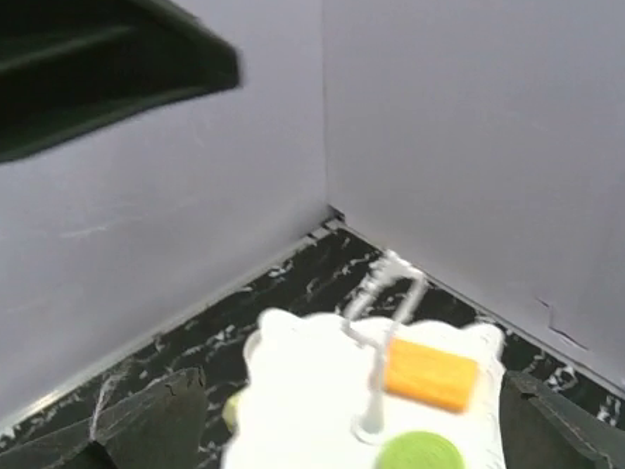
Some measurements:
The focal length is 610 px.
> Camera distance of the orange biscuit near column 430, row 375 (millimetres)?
Looks like 349mm.
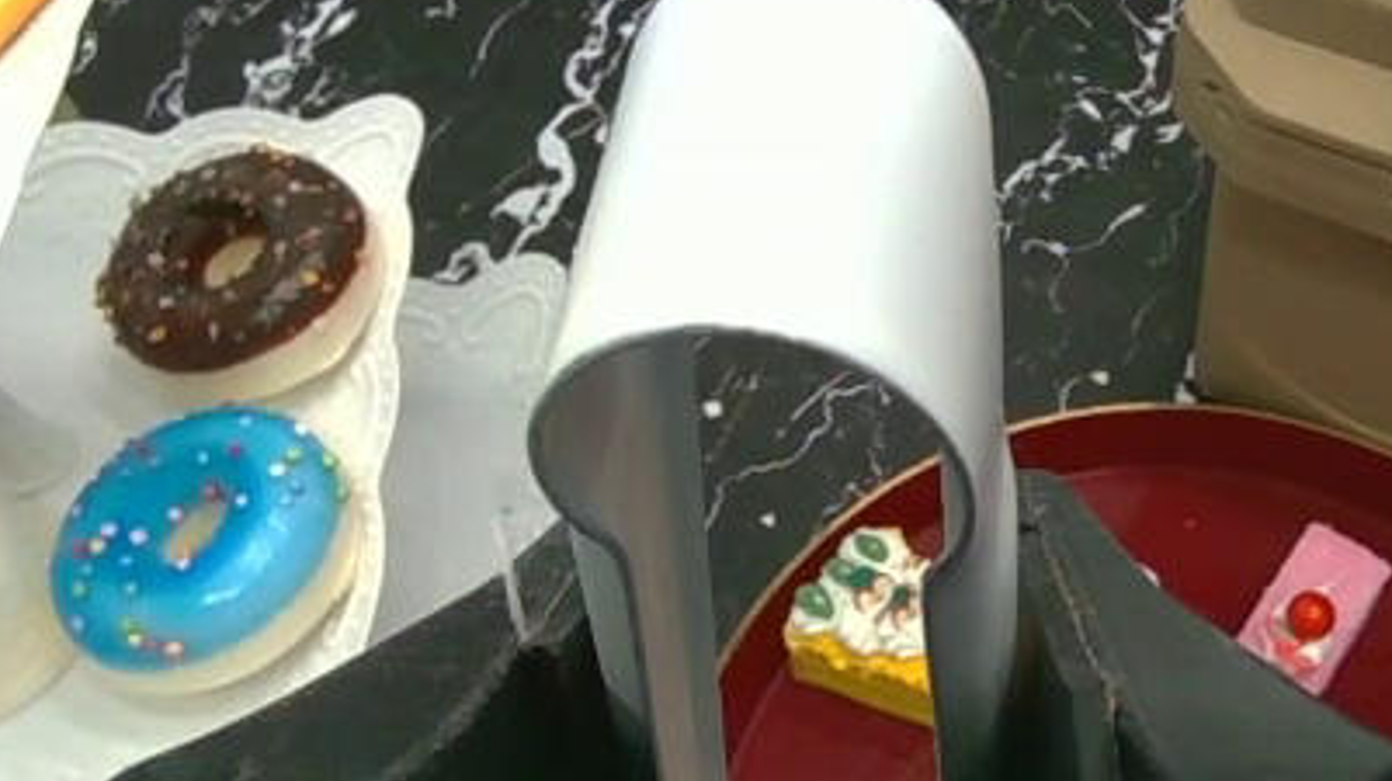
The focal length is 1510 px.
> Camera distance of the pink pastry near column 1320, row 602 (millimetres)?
Looks like 430mm.
